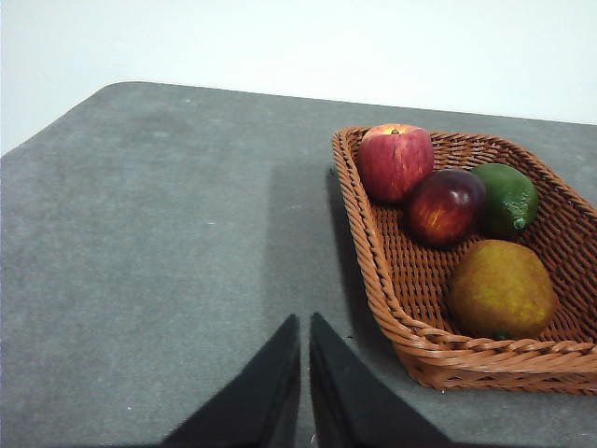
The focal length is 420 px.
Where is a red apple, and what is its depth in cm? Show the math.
Location: (395, 161)
Edge pixels: (395, 124), (395, 203)
Apparent span = 203 - 124 = 79 px
Real span ≈ 7.2 cm
Depth = focal length * real span / apparent span = 420 * 7.2 / 79 = 38.3 cm
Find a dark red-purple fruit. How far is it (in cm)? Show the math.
Location: (445, 204)
Edge pixels: (418, 240), (473, 174)
Apparent span = sqrt((473 - 418)^2 + (240 - 174)^2) = 86 px
Real span ≈ 6.8 cm
Depth = focal length * real span / apparent span = 420 * 6.8 / 86 = 33.2 cm
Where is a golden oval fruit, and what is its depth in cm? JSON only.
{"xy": [500, 288], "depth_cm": 25.0}
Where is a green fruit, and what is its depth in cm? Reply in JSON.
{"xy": [506, 199], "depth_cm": 34.5}
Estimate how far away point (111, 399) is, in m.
0.222
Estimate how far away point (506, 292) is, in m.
0.248
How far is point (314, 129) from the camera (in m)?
0.591
